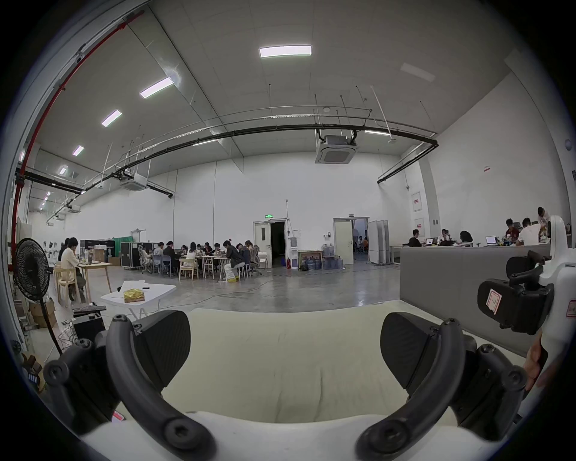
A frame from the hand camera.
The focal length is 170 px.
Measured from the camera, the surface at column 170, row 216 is 24.9 feet away.
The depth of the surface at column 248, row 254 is 17.4 feet.
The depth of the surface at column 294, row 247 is 23.9 feet.
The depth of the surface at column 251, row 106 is 14.3 feet.
